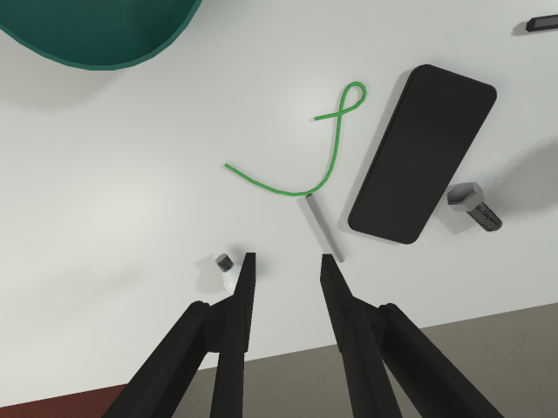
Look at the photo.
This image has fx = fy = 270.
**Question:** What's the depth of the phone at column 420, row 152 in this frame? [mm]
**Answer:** Approximately 229 millimetres.

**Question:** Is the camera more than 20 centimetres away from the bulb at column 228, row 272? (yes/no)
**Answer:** Yes.

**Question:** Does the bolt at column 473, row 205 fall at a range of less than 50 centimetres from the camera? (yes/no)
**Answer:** Yes.

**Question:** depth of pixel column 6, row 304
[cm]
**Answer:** Maybe 31.9 centimetres.

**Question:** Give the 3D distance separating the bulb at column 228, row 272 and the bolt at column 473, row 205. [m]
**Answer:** ~0.231 metres

